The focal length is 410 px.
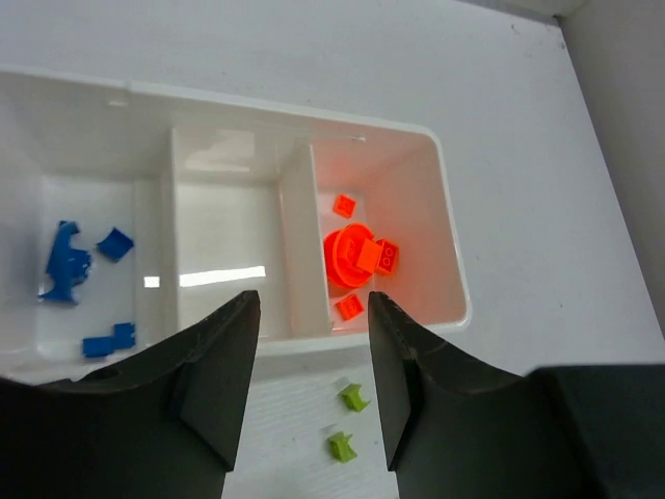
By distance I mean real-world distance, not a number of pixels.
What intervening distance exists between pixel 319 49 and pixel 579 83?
438 mm

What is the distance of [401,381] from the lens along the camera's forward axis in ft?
0.277

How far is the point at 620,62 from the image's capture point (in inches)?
22.22

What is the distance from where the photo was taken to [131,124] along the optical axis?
0.747ft

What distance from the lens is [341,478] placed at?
29.7 cm

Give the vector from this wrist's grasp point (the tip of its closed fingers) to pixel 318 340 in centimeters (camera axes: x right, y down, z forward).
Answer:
(-0.3, 2.8, 6.4)

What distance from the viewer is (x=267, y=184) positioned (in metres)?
0.322

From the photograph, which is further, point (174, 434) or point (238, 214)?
point (238, 214)

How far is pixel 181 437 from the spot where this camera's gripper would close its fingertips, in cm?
8.2

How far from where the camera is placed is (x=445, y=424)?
5.4cm

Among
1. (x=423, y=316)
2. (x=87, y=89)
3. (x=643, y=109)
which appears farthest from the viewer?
(x=643, y=109)

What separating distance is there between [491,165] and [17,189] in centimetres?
42.5

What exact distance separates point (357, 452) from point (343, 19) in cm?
40.3

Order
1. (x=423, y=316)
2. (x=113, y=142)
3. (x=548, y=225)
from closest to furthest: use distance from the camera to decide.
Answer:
(x=113, y=142), (x=423, y=316), (x=548, y=225)

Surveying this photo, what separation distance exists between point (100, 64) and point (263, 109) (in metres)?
0.153

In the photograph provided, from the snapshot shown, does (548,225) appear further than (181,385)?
Yes

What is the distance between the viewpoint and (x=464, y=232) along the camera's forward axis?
41.0 cm

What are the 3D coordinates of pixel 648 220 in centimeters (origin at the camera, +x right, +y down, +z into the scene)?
(42.8, -4.7, 54.8)

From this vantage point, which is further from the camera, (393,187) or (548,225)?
(548,225)

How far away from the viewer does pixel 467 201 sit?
42.2 cm

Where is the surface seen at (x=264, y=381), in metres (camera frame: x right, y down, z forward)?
(-0.050, 0.090, 0.291)

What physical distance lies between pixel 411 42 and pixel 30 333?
0.439 metres

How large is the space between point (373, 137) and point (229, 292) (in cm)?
14.9

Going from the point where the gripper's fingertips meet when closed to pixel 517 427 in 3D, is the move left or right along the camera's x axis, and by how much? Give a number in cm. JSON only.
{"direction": "right", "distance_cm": 2.4}

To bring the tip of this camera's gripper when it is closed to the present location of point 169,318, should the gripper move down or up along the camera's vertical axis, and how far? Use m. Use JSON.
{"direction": "down", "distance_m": 0.023}

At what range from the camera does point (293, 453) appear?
287 mm

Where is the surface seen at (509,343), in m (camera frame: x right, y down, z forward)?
(0.173, 0.087, 0.400)
